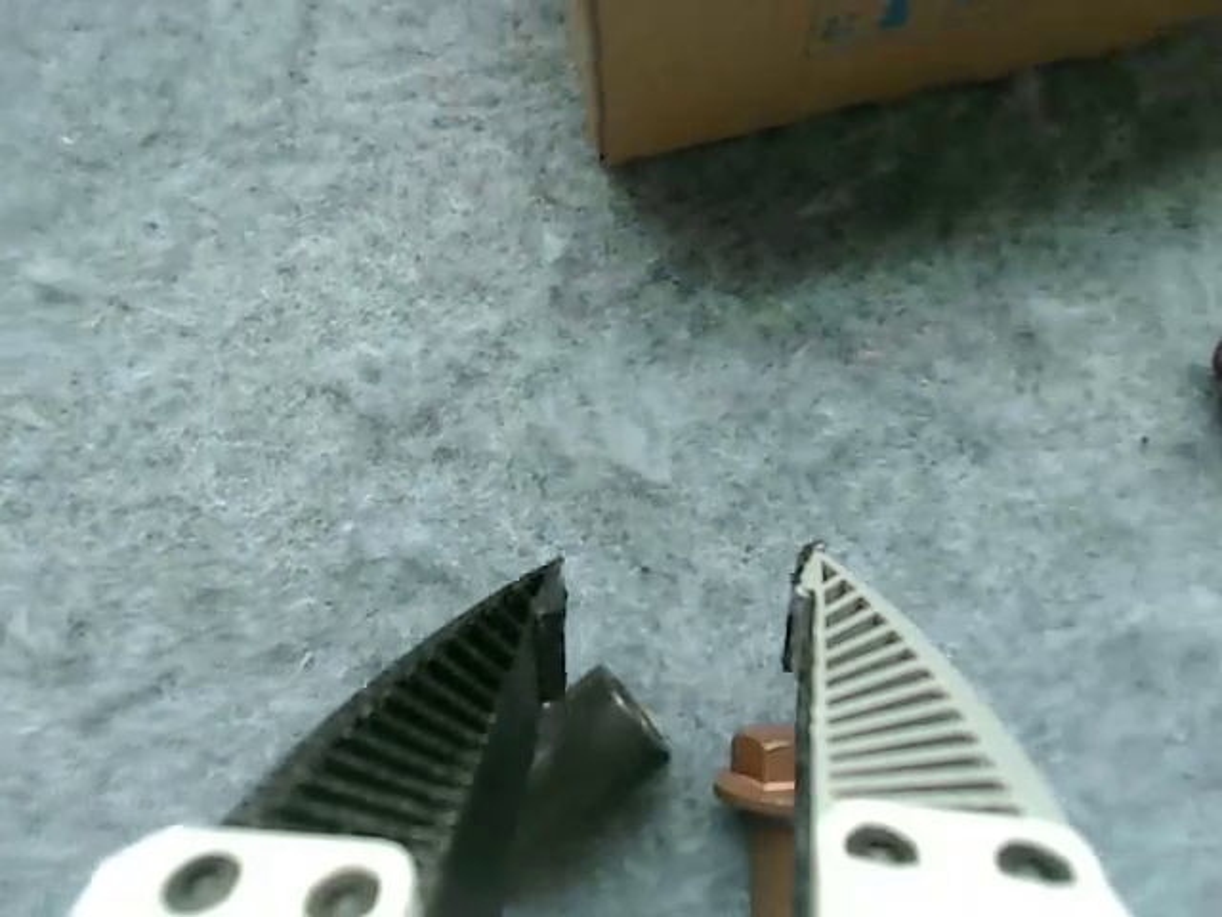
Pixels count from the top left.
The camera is 14.2 centimeters above the tabletop.
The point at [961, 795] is 5.5 centimeters above the tabletop.
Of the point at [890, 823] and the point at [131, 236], the point at [131, 236] is lower.
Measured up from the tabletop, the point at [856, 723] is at 4.5 centimeters.
